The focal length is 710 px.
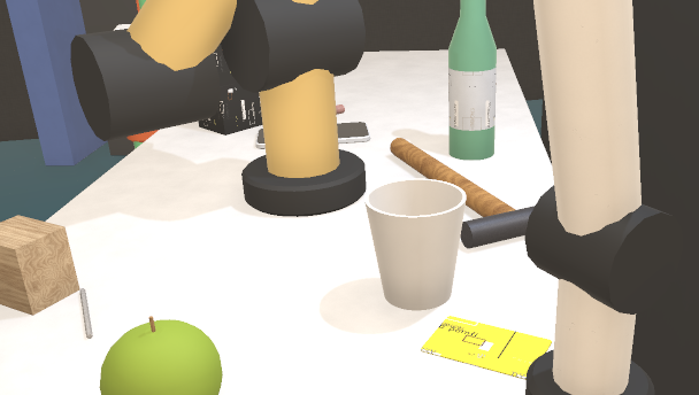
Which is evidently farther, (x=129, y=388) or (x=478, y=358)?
(x=478, y=358)

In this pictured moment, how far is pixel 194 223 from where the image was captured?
0.777 m

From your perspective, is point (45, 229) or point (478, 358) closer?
point (478, 358)

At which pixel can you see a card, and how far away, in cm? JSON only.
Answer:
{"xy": [485, 346], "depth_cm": 52.8}

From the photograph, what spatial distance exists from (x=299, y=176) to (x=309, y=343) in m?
0.275

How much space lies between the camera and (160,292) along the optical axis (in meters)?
0.640

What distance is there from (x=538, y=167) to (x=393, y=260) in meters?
0.381

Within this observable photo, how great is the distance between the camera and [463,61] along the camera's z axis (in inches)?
34.19

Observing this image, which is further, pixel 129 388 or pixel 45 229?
pixel 45 229

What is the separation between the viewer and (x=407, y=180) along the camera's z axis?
0.611m

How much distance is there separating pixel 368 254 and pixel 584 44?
394 mm

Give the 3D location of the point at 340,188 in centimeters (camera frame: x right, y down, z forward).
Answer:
(-0.9, -0.9, 77.6)

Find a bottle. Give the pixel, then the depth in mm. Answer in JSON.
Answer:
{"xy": [471, 75], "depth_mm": 871}

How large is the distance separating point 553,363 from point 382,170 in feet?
1.608

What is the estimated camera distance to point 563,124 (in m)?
0.347

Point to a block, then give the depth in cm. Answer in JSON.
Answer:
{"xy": [24, 263], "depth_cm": 60.3}

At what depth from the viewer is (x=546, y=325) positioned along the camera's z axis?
54.9cm

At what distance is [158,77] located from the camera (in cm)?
72.8

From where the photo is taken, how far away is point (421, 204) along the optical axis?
61.5 cm

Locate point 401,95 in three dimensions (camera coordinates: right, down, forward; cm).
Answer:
(9.1, -17.6, 123.9)
